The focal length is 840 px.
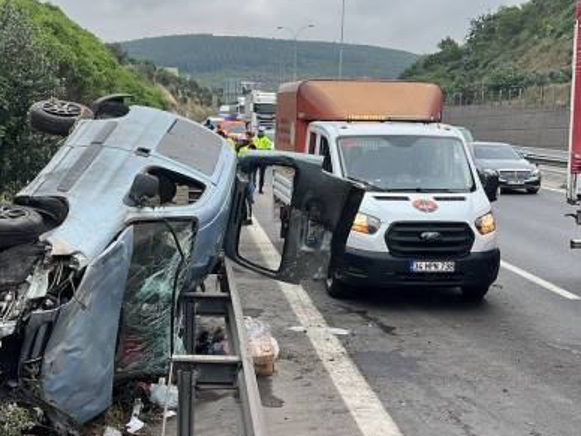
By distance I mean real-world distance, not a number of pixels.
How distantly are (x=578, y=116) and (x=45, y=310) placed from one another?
312 inches

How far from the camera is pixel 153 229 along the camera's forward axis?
4.76 metres

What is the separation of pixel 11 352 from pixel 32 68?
8.12 m

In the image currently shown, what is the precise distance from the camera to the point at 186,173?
565 cm

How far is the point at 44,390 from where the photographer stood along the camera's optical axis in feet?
13.3

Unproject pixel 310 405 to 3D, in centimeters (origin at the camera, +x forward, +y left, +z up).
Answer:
(604, -14, -134)

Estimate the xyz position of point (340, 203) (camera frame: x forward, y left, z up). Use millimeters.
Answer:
(5888, -348, 105)

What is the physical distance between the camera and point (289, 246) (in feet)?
20.2

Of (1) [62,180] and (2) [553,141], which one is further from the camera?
(2) [553,141]

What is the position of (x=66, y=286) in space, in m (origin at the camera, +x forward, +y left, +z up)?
(4.29, 1.16, -0.36)

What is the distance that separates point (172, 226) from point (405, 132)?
5.90 meters

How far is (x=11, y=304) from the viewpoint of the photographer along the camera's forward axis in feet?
13.6

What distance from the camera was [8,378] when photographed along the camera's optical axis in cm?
414

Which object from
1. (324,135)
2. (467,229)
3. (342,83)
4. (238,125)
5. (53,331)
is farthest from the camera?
(238,125)

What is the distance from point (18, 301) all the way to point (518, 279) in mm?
7935

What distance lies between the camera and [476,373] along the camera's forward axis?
6.90m

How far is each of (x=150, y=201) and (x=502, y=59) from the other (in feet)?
247

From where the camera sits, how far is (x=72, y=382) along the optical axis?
416 cm

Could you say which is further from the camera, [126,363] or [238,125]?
[238,125]

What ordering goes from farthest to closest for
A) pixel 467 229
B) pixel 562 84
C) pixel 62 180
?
pixel 562 84, pixel 467 229, pixel 62 180

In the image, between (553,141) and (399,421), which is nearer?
(399,421)

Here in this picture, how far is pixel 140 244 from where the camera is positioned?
15.4 ft

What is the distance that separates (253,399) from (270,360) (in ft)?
9.15
